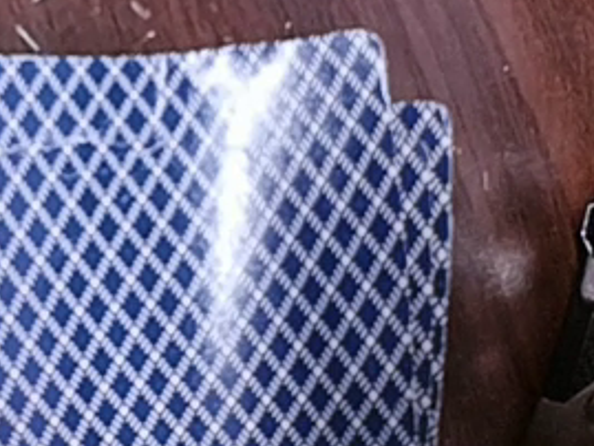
The distance from the camera to the point at 36,352 is 2.9 inches.
The distance from the camera to the point at 235,334 is 3.2 inches.
The z-distance from the camera to the point at 177,96 is 3.2 inches.
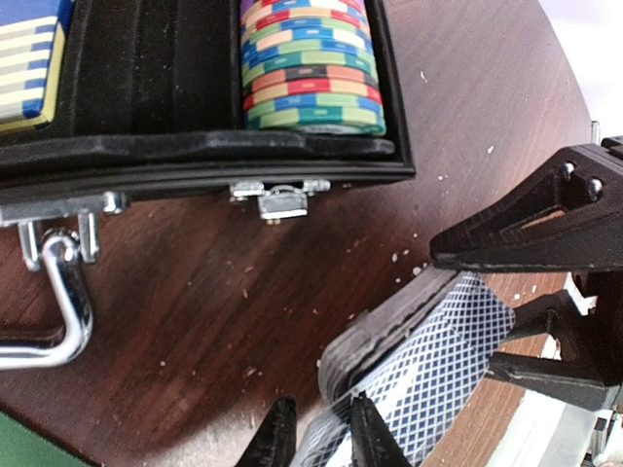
The distance from the camera to the point at 316,160 is 3.2 inches.
The distance from the camera to the point at 214,423 is 3.8 inches.
The z-distance from the camera to the point at 340,76 is 2.8 inches.
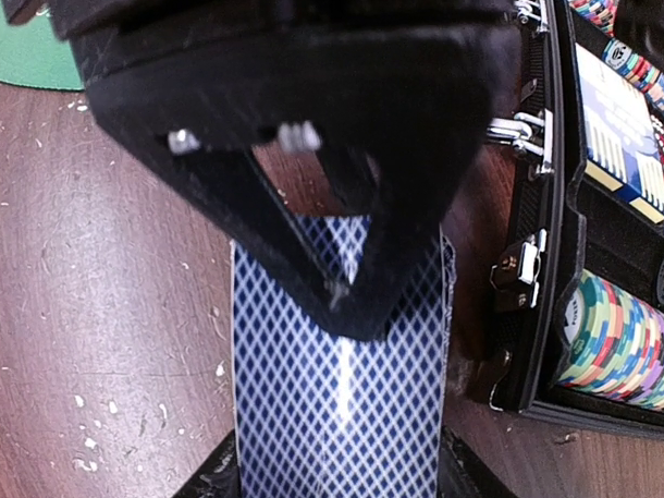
The distance from the camera to the point at 432,284 is 3.4 inches.
The distance from the camera to the point at 515,110 is 6.3 inches.
The z-distance from the camera to the point at 232,448 is 3.2 inches.
